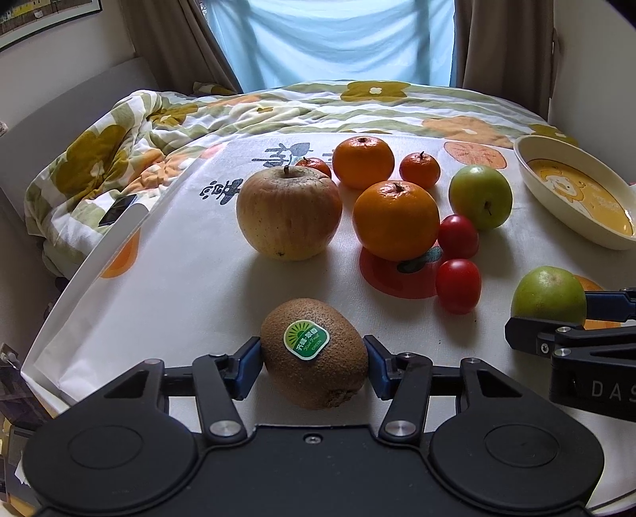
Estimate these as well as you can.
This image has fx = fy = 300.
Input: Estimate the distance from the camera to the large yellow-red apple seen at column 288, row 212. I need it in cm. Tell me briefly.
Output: About 17.7 cm.
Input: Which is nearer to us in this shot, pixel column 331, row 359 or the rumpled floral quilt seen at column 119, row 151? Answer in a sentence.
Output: That's pixel column 331, row 359.
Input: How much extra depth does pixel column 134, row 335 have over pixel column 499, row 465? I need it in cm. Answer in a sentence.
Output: It's 14.8 cm farther away.
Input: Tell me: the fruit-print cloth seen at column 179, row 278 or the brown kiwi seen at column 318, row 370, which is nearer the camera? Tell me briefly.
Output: Should be the brown kiwi.
